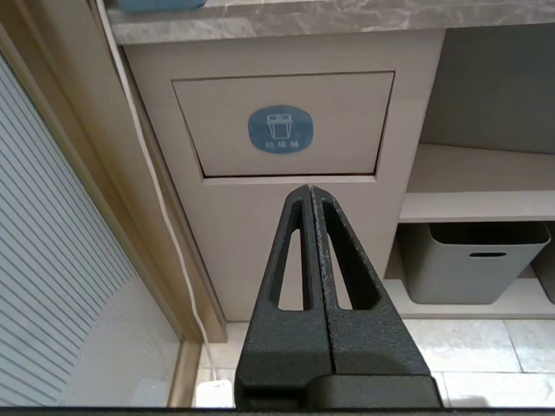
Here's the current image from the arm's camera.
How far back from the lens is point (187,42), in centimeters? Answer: ~46.7 cm.
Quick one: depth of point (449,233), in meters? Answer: ~0.980 m.
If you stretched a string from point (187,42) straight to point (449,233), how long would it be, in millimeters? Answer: ~802 mm.
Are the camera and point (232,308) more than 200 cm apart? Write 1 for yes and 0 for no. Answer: 0
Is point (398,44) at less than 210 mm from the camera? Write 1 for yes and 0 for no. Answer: 0
